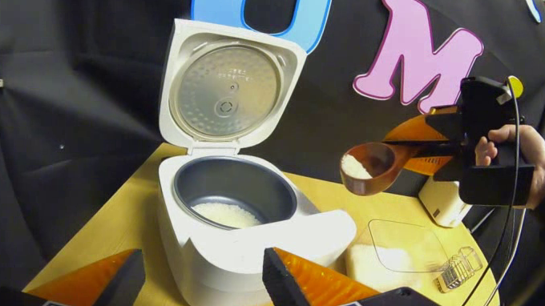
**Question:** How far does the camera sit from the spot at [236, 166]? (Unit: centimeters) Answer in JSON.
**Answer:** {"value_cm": 49.4}

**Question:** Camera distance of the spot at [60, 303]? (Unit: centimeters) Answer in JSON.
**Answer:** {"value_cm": 5.9}

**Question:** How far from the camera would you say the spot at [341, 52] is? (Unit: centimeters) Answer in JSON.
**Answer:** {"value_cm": 53.0}

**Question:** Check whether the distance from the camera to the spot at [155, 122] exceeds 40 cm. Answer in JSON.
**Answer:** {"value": true}

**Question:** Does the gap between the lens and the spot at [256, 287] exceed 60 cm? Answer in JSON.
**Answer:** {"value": false}

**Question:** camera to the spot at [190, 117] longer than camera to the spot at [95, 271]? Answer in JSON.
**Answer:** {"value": true}

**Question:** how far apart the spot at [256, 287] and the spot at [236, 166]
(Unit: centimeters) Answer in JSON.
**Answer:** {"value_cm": 28.8}

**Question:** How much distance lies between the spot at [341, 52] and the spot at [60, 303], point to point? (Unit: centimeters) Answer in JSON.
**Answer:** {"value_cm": 62.2}

